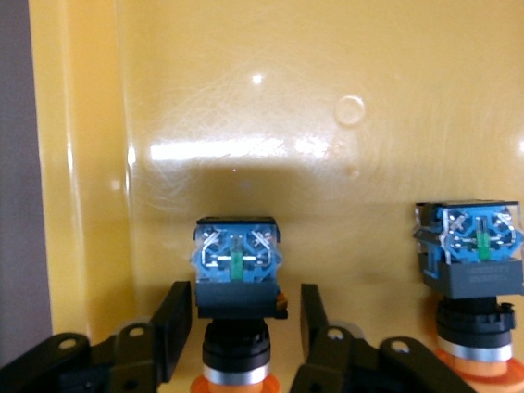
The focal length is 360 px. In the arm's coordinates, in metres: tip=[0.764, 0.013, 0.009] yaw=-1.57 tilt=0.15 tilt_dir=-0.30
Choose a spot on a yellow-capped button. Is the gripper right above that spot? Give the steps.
Yellow-capped button: at (238, 293)
Spot straight below the gripper: (247, 303)
Gap right in the picture ≈ -0.003 m
Gap up in the picture ≈ 0.011 m
Picture right, in the arm's axes = (cos(yaw), sin(yaw)) = (cos(-1.57), sin(-1.57)) = (0.001, -1.000)
Picture up, in the arm's axes = (-sin(yaw), cos(yaw)) = (1.000, 0.001)
Move = gap right × picture right + gap up × picture up = -0.003 × (0.001, -1.000) + 0.011 × (1.000, 0.001) = (0.011, 0.003) m
Target = tip + move = (0.764, 0.013) + (0.011, 0.003) = (0.775, 0.016) m
Distance to move = √(0.011² + 0.003²) = 0.011 m
Lined up (within 0.02 m)? 0.011 < 0.02, so yes
